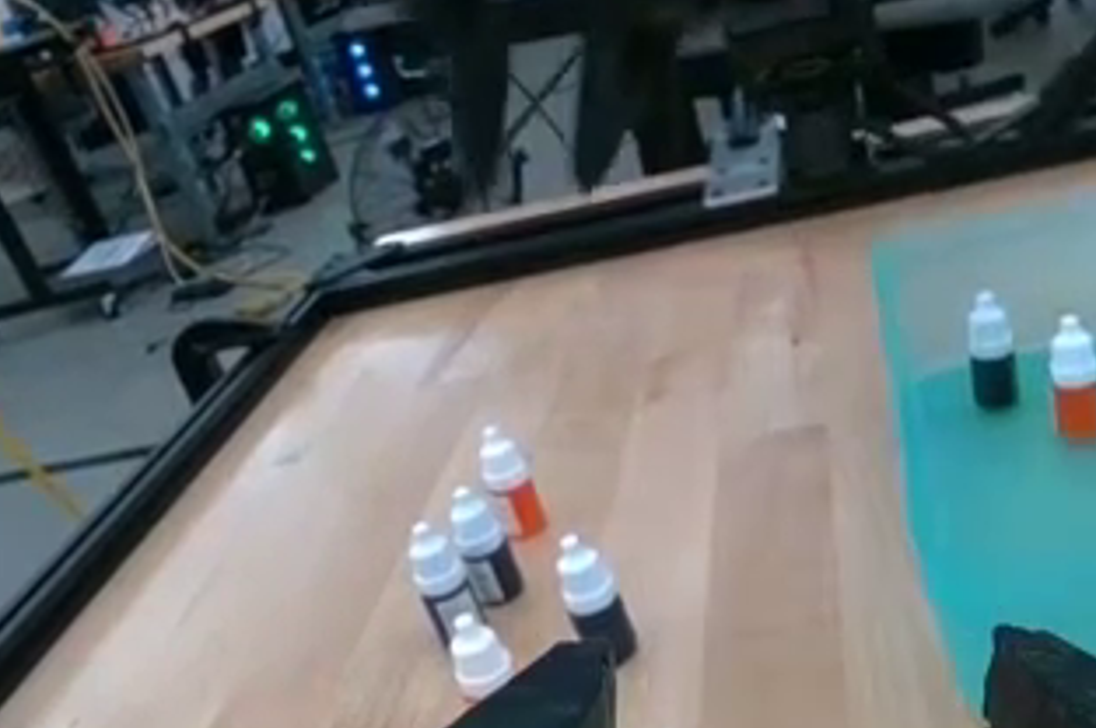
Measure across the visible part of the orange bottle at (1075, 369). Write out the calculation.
True size ≈ 4.8 cm
Edge pixels: (1071, 316), (1081, 441)
Size in pixels = sqrt((1081 - 1071)^2 + (441 - 316)^2) = 125 px
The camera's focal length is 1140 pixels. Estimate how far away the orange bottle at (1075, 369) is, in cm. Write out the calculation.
Depth = focal length * true size / size in pixels = 1140 * 4.8 / 125 = 43.8 cm
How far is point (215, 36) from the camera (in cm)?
427.0
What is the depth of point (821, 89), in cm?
72.9
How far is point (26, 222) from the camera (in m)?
4.156
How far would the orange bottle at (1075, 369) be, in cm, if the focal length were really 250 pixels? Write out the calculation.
Depth = focal length * true size / size in pixels = 250 * 4.8 / 125 = 9.6 cm
